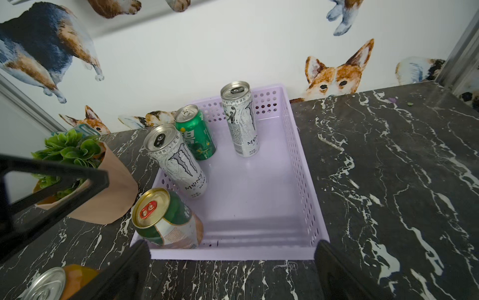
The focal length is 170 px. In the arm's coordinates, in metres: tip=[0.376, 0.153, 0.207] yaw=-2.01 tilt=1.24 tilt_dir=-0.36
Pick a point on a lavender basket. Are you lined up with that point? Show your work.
Lavender basket: at (263, 221)
Going straight down, the gripper lands at: (266, 293)
Error right in the picture ≈ 0.008 m
Error up in the picture ≈ 0.092 m
Picture right, in the arm's axes = (cos(yaw), sin(yaw)) = (cos(-2.01), sin(-2.01)) = (-0.425, -0.905)
Picture up, in the arm's axes = (-sin(yaw), cos(yaw)) = (0.905, -0.425)
Move = error right × picture right + error up × picture up = 0.008 × (-0.425, -0.905) + 0.092 × (0.905, -0.425) = (0.080, -0.046) m
Target = tip + move = (0.376, 0.153) + (0.080, -0.046) = (0.456, 0.107) m
Distance to move = √(0.080² + (-0.046)²) = 0.092 m
Lined up (within 0.02 m)? 0.092 ≥ 0.02, so no
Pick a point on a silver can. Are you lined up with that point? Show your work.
Silver can: at (237, 100)
Going straight down, the gripper lands at: (266, 293)
Error right in the picture ≈ -0.004 m
Error up in the picture ≈ 0.226 m
Picture right, in the arm's axes = (cos(yaw), sin(yaw)) = (cos(-2.01), sin(-2.01)) = (-0.425, -0.905)
Picture up, in the arm's axes = (-sin(yaw), cos(yaw)) = (0.905, -0.425)
Move = error right × picture right + error up × picture up = -0.004 × (-0.425, -0.905) + 0.226 × (0.905, -0.425) = (0.206, -0.092) m
Target = tip + move = (0.376, 0.153) + (0.206, -0.092) = (0.582, 0.061) m
Distance to move = √(0.206² + (-0.092)²) = 0.226 m
Lined up (within 0.02 m)? 0.226 ≥ 0.02, so no
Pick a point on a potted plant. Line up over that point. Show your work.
Potted plant: at (73, 149)
Going straight down, the gripper lands at: (266, 293)
Error right in the picture ≈ -0.297 m
Error up in the picture ≈ 0.176 m
Picture right, in the arm's axes = (cos(yaw), sin(yaw)) = (cos(-2.01), sin(-2.01)) = (-0.425, -0.905)
Picture up, in the arm's axes = (-sin(yaw), cos(yaw)) = (0.905, -0.425)
Move = error right × picture right + error up × picture up = -0.297 × (-0.425, -0.905) + 0.176 × (0.905, -0.425) = (0.286, 0.194) m
Target = tip + move = (0.376, 0.153) + (0.286, 0.194) = (0.662, 0.347) m
Distance to move = √(0.286² + 0.194²) = 0.346 m
Lined up already (within 0.02 m)? 0.346 ≥ 0.02, so no
